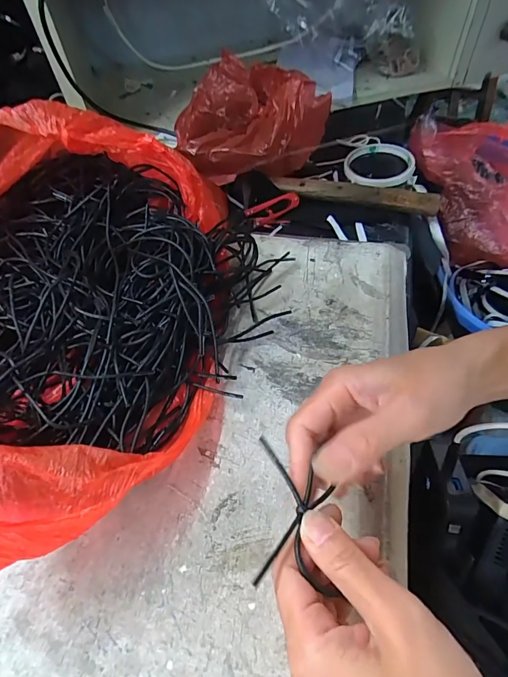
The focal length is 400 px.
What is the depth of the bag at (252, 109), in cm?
50.5
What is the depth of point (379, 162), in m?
0.507
